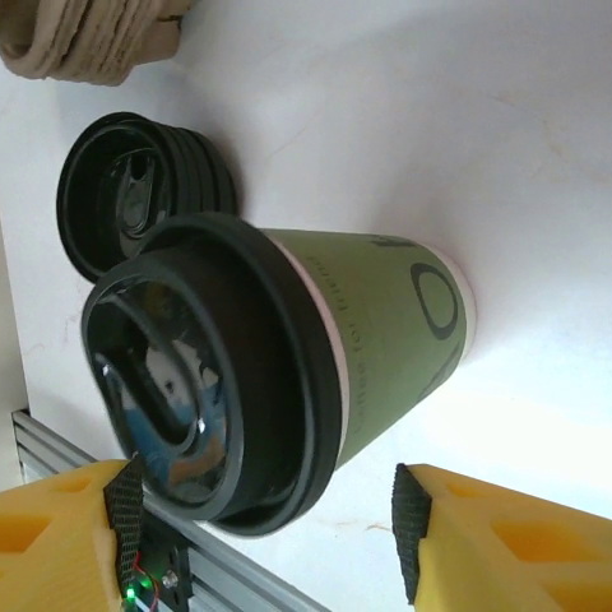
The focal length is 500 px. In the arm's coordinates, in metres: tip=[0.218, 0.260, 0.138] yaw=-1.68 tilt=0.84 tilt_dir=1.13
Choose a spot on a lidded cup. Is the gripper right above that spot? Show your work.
Lidded cup: pixel (277, 370)
Going straight down, the gripper lands at: (345, 444)
Error right in the image ≈ -0.012 m
Error up in the image ≈ 0.016 m
Image right, in the arm's axes = (cos(yaw), sin(yaw)) = (cos(-1.68), sin(-1.68)) = (-0.109, -0.994)
Image up, in the arm's axes = (-sin(yaw), cos(yaw)) = (0.994, -0.109)
Move = error right × image right + error up × image up = -0.012 × (-0.109, -0.994) + 0.016 × (0.994, -0.109) = (0.017, 0.010) m
Target = tip + move = (0.218, 0.260) + (0.017, 0.010) = (0.235, 0.270) m
Distance to move = √(0.017² + 0.010²) = 0.01972 m
Lined up (within 0.02 m)? 0.01972 < 0.02, so yes
